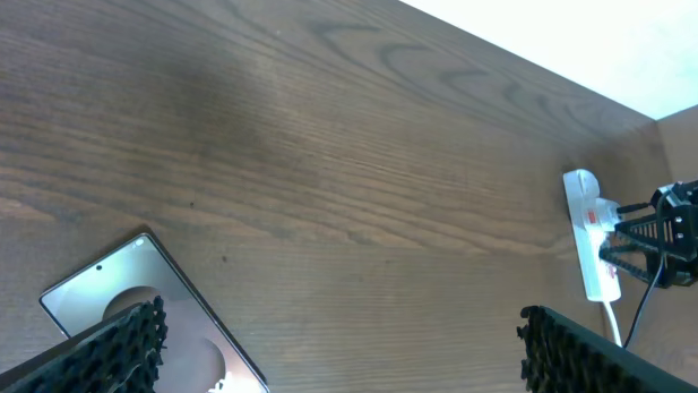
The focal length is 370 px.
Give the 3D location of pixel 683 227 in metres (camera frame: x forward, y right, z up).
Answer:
(0.426, 0.396, -0.036)

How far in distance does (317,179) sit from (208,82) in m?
0.14

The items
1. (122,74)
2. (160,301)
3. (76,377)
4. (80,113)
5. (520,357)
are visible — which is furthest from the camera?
(520,357)

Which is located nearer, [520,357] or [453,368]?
[453,368]

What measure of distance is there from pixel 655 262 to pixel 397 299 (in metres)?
0.39

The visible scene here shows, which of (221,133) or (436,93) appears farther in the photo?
(436,93)

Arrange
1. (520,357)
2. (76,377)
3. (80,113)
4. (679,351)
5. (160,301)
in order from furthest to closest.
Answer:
(679,351)
(520,357)
(80,113)
(160,301)
(76,377)

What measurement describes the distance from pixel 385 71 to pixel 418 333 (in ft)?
1.03

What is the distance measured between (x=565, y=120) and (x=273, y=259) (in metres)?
0.60

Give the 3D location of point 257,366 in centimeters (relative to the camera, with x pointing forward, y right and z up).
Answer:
(30.5, -7.6, -14.1)

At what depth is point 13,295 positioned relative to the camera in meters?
0.24

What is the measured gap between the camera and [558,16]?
55.7 centimetres

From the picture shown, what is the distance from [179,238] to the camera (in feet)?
0.99

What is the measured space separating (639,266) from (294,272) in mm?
527

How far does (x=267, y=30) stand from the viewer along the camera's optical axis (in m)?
0.40

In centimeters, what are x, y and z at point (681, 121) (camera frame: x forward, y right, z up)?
(83.2, 76.8, 17.2)

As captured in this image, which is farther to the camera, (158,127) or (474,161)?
(474,161)

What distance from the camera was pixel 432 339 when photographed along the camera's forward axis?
39.7 cm

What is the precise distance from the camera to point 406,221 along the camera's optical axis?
42.1 cm

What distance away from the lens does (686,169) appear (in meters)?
0.81

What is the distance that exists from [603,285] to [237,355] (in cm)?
52.8

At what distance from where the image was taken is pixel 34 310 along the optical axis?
24.7 cm

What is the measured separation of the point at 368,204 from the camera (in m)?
0.40
